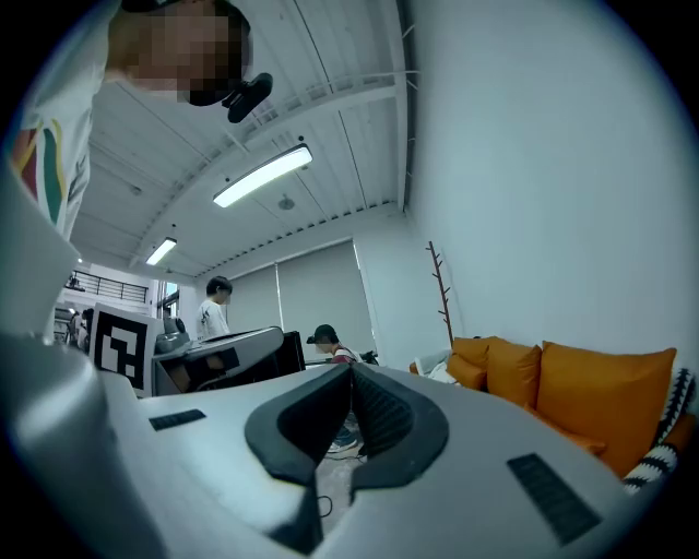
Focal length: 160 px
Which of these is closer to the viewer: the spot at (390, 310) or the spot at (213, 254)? The spot at (390, 310).
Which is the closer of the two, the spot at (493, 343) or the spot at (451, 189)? The spot at (493, 343).
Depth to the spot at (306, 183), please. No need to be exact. 2.0 meters.
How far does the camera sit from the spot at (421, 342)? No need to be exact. 2.3 meters.
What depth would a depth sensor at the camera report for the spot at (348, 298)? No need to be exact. 2.8 meters.
